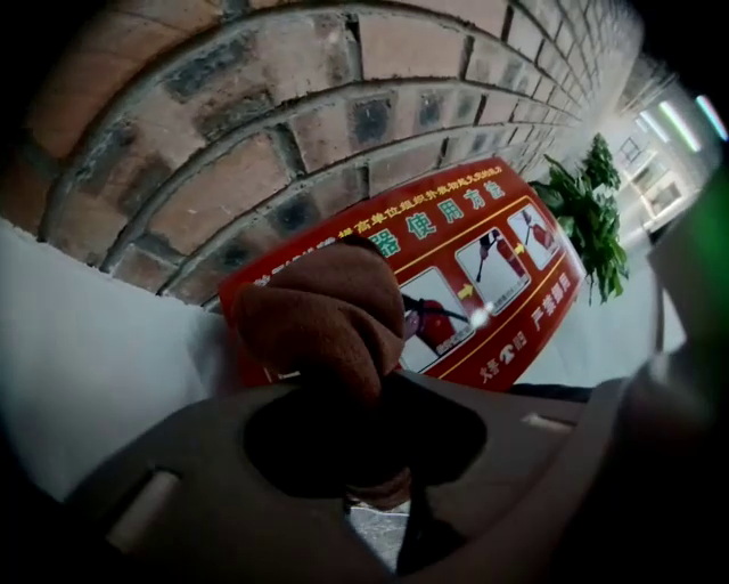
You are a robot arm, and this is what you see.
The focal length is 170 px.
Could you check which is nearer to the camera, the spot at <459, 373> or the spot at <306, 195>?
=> spot at <459, 373>
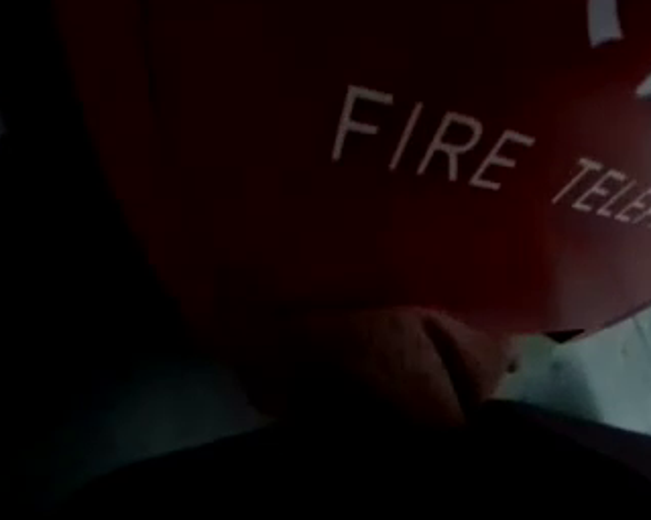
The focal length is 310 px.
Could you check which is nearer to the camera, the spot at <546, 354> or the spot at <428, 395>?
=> spot at <428, 395>
